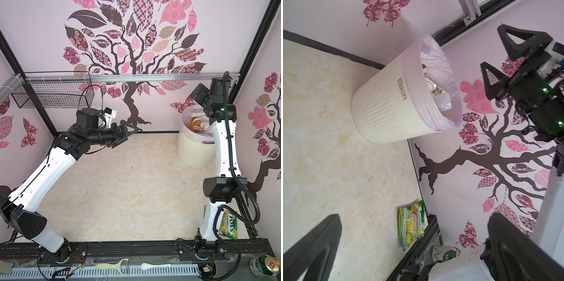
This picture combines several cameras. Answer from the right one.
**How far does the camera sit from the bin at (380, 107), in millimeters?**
445 millimeters

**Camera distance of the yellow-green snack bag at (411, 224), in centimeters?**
60.2 centimeters

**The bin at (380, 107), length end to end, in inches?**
14.5 inches

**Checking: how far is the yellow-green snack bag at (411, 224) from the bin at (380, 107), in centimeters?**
43.2 centimeters

